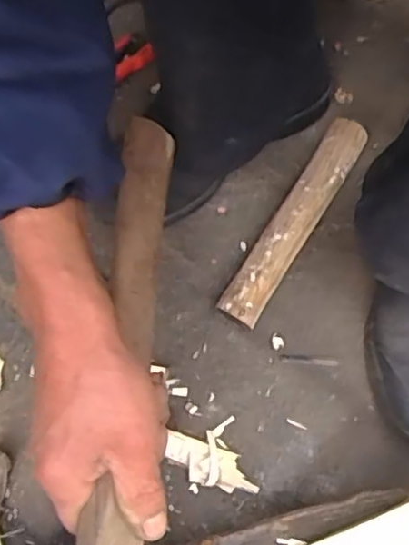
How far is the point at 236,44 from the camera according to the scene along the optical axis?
409 millimetres

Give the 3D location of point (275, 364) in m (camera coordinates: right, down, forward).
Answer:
(0.062, 0.080, 0.531)

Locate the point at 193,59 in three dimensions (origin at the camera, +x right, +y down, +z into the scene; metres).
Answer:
(-0.006, -0.133, 0.406)

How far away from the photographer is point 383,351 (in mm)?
492

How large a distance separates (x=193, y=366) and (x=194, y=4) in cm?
29.0

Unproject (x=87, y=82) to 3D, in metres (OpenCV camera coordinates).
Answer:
(-0.059, -0.096, 0.331)

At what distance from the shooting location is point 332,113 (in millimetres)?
641

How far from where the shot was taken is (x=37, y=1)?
31.6 cm

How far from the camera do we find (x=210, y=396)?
1.713 feet

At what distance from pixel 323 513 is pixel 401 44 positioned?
19.47 inches

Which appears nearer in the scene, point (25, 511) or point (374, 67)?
point (25, 511)

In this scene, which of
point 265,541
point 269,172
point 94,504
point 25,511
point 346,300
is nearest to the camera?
point 94,504

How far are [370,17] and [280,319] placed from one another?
366mm

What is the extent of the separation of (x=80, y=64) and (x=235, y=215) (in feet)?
0.946

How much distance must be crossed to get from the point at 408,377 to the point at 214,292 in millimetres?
186

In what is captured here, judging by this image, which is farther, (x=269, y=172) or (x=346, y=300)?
(x=269, y=172)

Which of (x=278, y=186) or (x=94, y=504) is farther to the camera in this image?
(x=278, y=186)

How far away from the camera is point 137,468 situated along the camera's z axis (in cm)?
33.4

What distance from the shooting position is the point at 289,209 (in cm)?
55.3

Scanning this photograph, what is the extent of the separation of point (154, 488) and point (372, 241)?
0.224m

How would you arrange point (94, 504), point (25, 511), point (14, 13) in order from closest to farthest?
1. point (14, 13)
2. point (94, 504)
3. point (25, 511)

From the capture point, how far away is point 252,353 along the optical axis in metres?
0.535

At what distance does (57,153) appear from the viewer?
1.045ft
